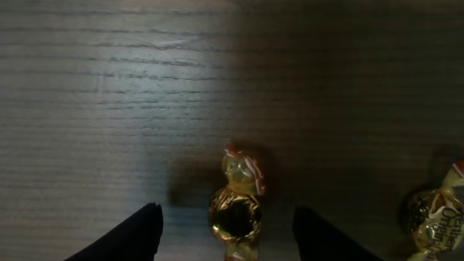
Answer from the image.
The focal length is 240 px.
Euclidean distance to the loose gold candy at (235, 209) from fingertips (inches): 0.2
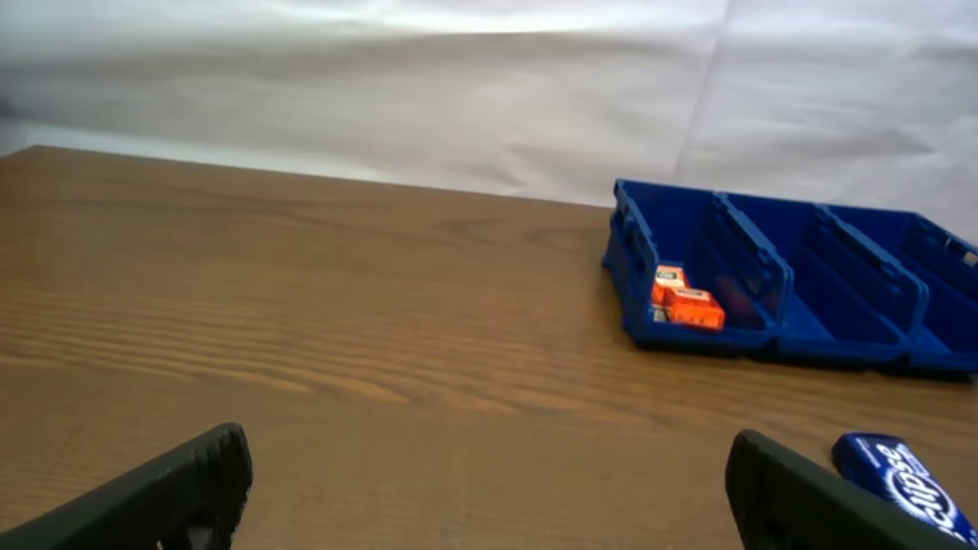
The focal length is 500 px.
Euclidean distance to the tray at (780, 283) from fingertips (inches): 13.2
